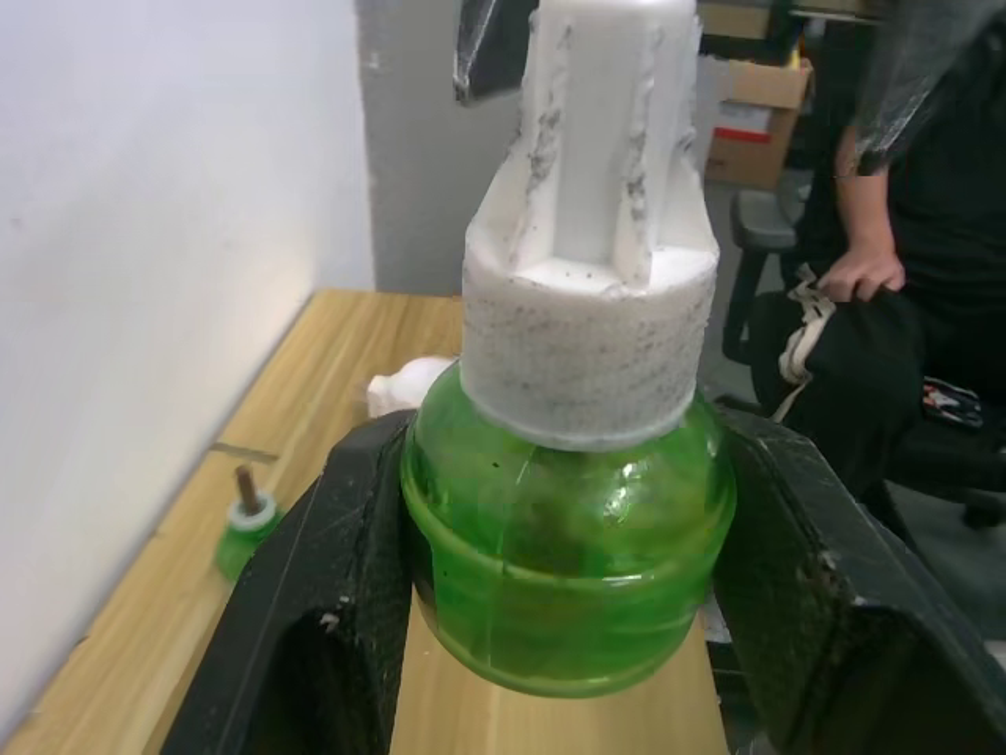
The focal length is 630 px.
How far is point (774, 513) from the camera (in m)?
0.067
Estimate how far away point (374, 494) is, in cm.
6.8
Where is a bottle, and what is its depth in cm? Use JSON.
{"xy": [568, 475], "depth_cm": 6.4}
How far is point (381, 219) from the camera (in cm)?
73.7
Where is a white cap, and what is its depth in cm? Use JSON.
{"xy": [591, 252], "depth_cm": 5.8}
